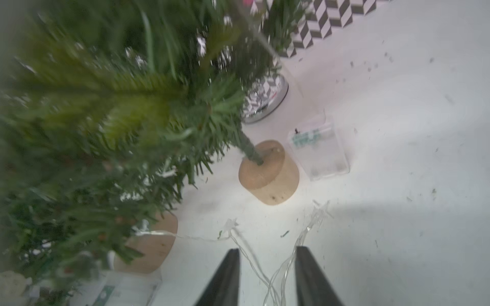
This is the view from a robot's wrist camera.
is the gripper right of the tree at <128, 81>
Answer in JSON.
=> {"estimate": true}
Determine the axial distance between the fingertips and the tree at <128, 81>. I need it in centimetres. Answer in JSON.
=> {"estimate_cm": 3.0}
